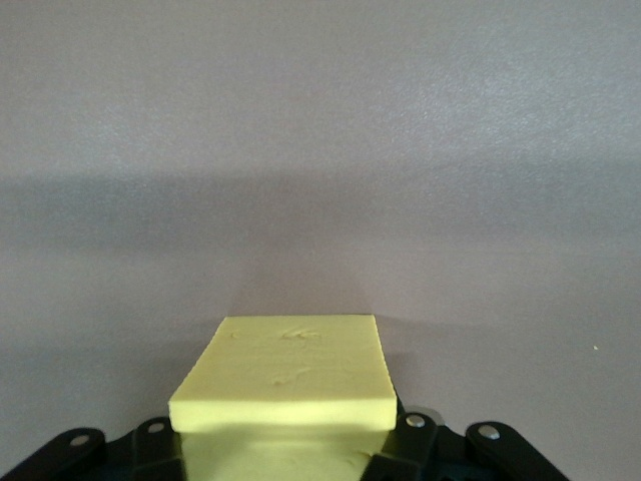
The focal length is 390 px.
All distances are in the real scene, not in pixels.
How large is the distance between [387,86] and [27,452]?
222 millimetres

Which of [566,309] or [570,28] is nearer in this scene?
[570,28]

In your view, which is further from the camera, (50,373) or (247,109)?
(50,373)

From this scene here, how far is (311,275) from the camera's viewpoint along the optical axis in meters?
0.156

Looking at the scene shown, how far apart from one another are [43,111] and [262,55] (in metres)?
0.087

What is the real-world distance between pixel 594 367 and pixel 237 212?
0.163 m

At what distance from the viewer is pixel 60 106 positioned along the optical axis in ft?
0.478

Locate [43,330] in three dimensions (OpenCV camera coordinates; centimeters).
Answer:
(-11.9, 3.7, 16.3)

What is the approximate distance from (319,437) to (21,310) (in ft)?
0.464

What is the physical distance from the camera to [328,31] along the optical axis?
13.9 centimetres

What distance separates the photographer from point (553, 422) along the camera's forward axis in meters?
0.168

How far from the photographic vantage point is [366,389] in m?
0.105

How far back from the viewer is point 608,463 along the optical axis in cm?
17.2

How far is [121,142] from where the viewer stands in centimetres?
14.8

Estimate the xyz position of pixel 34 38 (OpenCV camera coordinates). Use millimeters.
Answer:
(-106, -75, 141)

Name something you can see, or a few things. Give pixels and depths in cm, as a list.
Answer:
- yellow block [285, 379]: 10.9 cm

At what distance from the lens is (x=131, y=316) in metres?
0.160
